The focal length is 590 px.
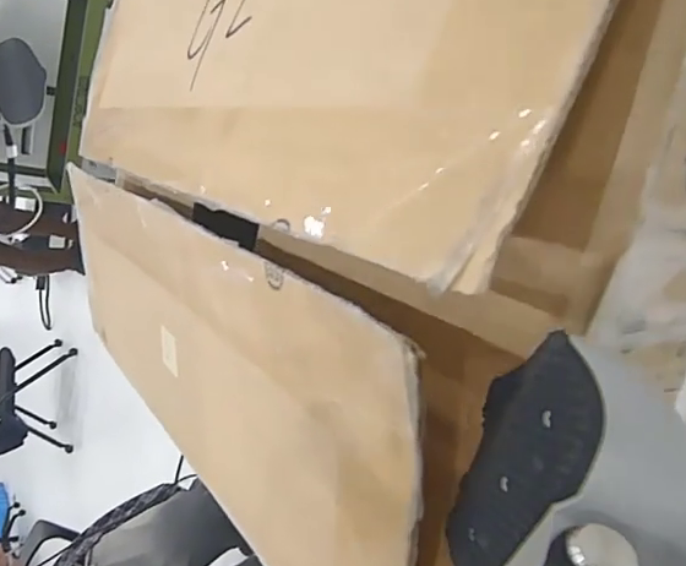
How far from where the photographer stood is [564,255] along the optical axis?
0.13 meters

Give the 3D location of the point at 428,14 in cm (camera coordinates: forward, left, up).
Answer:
(13.4, -1.7, 5.7)

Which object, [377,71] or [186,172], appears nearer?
[377,71]

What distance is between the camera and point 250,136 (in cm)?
17.9

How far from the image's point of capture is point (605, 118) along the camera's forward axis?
0.12 meters

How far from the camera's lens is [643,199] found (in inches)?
4.77

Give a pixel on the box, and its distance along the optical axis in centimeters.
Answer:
(380, 65), 14.2 centimeters

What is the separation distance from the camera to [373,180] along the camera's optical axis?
0.13m

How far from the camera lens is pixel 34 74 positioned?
39.7cm

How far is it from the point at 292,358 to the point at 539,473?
88 millimetres

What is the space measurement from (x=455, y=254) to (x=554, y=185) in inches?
1.11

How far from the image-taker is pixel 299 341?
15.8 centimetres

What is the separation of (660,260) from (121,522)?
3.839ft

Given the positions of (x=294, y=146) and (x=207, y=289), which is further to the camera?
(x=207, y=289)

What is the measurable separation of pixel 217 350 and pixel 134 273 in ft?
0.31

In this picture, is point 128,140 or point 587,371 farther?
point 128,140

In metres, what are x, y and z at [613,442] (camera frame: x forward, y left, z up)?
(0.083, -0.035, -0.021)

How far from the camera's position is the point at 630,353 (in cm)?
13.9
